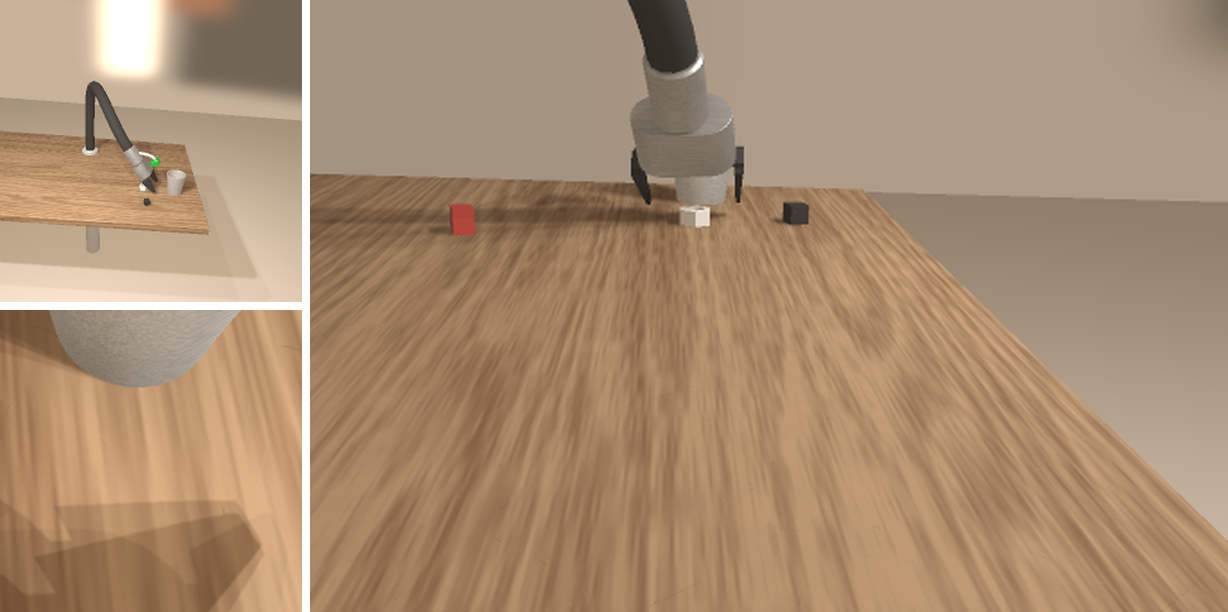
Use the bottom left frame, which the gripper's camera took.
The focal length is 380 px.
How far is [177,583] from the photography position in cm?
11.4

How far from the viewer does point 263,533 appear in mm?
124

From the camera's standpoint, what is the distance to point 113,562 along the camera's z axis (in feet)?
0.371

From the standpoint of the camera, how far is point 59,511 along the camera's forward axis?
115mm

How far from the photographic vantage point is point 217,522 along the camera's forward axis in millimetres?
123

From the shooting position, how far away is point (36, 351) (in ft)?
0.429

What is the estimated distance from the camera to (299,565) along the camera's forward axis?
123mm

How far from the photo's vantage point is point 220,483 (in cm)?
12.7
